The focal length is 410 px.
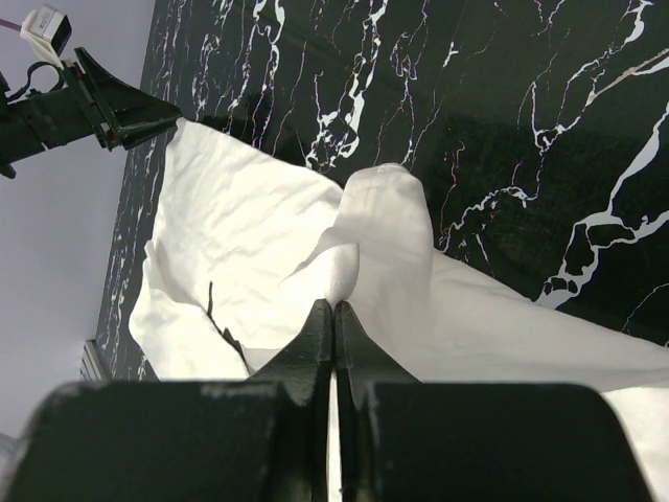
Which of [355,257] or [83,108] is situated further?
[83,108]

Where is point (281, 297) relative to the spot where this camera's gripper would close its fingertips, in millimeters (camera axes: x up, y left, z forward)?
(-19, 50, 224)

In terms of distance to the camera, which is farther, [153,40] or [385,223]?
[153,40]

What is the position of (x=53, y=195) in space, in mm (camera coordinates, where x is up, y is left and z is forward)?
(104, 489, 695)

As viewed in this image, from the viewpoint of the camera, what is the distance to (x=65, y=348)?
0.821m

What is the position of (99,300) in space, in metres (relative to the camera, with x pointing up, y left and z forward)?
(-0.091, 0.479, 0.814)

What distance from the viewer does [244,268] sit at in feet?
1.367

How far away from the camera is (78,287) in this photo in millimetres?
783

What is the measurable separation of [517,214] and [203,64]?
45.0 centimetres

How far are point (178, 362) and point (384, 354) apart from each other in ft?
1.534

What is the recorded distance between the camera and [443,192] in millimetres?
261

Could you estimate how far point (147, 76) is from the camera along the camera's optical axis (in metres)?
0.651

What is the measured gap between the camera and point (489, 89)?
9.50 inches

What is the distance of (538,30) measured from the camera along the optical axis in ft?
0.731

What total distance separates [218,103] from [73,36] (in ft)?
1.146

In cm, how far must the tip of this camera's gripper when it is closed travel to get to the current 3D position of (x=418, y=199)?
10.9

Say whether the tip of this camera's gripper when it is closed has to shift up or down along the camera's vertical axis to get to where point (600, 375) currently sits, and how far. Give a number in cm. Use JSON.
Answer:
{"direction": "down", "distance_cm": 3.8}

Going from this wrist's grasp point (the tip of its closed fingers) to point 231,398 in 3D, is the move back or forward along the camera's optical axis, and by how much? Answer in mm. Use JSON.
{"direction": "back", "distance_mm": 116}

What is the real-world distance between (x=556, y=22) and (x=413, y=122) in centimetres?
9.7

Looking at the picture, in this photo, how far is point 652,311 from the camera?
0.182 meters

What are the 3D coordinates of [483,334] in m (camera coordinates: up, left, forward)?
(-0.045, -0.082, 0.232)

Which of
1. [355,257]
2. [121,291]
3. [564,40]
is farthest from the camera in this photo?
[121,291]

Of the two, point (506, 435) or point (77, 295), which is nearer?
point (506, 435)

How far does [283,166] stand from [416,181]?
0.171 metres

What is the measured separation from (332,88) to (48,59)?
0.369 m

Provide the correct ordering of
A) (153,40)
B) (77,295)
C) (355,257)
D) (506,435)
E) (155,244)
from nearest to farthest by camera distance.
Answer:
(506,435) < (355,257) < (155,244) < (153,40) < (77,295)

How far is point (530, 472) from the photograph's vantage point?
0.030 meters
